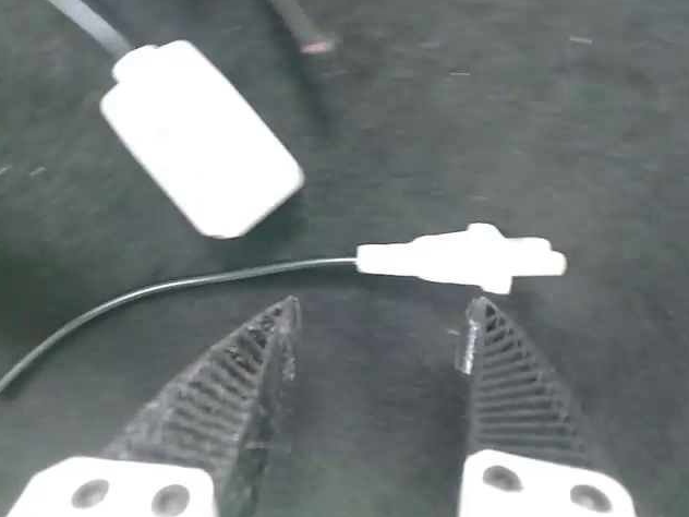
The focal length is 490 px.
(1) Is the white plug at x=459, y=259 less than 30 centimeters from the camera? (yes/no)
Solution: Yes.
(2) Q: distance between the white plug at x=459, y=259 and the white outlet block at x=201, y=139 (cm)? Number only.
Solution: 7.8
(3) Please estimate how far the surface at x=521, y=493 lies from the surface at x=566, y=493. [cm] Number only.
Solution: 0.6
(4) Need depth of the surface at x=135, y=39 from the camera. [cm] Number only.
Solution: 14.7
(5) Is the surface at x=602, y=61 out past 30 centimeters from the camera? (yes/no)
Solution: No.
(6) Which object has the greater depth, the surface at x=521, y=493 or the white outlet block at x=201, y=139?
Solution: white outlet block at x=201, y=139
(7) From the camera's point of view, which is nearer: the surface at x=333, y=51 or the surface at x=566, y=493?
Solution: surface at x=566, y=493
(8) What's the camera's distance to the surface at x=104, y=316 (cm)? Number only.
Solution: 15.3
